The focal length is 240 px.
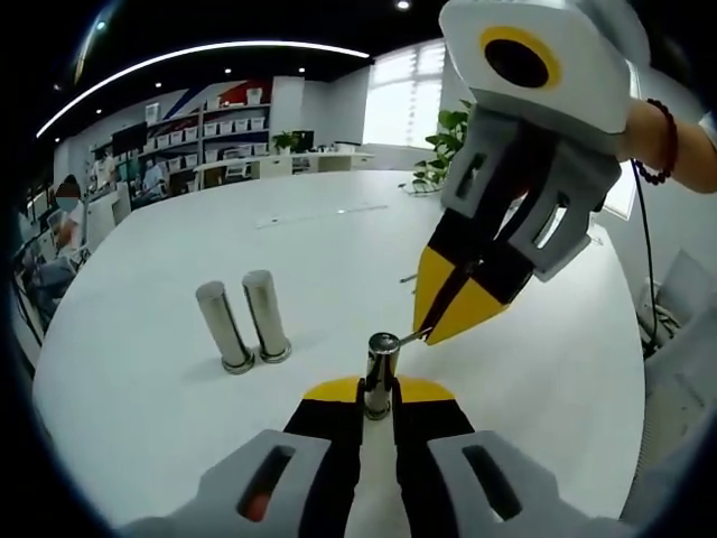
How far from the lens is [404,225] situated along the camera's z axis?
1.383ft

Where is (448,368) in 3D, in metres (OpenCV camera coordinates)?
(0.056, 0.071, 0.160)

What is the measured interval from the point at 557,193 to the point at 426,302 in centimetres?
8.3

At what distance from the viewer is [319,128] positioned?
4723mm

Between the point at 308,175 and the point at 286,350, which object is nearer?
the point at 286,350

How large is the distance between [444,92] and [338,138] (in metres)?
2.886

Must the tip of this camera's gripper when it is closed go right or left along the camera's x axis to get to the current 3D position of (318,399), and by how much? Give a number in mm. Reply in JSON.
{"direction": "left", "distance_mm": 25}

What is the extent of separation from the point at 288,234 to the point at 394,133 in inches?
147.34

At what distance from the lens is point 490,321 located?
0.687 feet

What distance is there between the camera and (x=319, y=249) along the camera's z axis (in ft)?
1.027

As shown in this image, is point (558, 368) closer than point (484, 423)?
No

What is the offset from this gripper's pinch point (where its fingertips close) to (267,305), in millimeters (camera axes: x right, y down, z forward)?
(-68, -39, 16)

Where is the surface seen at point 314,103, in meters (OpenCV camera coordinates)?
(-1.395, -3.959, 4.374)

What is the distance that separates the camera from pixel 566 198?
0.230 feet

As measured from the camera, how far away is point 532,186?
0.273 feet

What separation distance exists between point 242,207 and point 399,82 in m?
3.888

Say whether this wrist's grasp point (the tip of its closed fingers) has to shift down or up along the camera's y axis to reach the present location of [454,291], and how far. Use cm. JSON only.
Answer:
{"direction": "up", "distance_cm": 4.9}

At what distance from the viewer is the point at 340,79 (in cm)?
402.3

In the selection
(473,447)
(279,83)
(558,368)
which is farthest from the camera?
(279,83)

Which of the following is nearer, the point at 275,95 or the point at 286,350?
the point at 286,350

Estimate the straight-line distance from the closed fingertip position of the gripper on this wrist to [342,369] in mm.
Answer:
47

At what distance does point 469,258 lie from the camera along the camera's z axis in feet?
0.350

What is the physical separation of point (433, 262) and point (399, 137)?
3.852 m

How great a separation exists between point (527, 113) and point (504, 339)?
184 mm

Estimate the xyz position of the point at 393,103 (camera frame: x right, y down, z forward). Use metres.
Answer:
(0.325, -2.774, 3.151)

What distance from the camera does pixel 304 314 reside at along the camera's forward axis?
0.655ft

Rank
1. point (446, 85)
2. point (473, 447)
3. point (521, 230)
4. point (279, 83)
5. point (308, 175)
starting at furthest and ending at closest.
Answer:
1. point (279, 83)
2. point (446, 85)
3. point (308, 175)
4. point (521, 230)
5. point (473, 447)
